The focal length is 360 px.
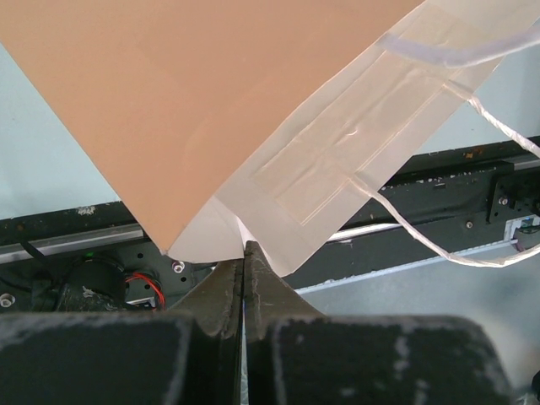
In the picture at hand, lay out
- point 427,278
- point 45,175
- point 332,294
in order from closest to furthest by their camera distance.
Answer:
point 45,175
point 332,294
point 427,278

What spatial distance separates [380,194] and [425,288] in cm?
18.8

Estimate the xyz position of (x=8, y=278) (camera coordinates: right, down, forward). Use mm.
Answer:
(-264, 77, 348)

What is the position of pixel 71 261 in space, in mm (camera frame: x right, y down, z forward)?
(-204, 61, 358)

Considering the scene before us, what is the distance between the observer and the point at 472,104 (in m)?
0.421

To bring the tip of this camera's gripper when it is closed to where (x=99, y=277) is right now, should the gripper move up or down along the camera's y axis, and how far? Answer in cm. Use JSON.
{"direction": "down", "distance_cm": 5.3}

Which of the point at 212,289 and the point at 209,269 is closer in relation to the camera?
the point at 212,289

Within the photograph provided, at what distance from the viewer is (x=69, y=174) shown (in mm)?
338

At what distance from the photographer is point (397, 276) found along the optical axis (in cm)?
51.7

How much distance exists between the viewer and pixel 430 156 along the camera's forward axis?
464 millimetres

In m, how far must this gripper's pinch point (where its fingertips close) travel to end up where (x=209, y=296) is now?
0.063

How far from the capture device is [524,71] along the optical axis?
457 millimetres

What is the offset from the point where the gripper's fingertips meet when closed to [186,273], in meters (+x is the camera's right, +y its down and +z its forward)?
(-0.084, 0.063, 0.258)

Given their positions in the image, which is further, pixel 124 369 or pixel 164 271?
pixel 164 271

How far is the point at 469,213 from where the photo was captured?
51.1 cm

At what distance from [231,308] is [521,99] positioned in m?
0.531

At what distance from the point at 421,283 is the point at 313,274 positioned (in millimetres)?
182

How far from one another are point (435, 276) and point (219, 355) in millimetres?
563

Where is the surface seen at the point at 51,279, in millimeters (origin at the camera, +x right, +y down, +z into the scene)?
(-226, 80, 359)

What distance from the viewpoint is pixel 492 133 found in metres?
0.478

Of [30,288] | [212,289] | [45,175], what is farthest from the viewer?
[30,288]

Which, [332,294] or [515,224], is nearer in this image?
[332,294]

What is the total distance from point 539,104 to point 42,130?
580mm

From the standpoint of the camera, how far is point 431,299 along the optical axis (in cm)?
55.9

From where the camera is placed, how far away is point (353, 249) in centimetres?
47.1

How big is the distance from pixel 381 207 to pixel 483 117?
0.165 meters

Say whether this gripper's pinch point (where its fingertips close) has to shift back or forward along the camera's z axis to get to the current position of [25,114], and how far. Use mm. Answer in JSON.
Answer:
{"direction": "forward", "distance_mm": 160}
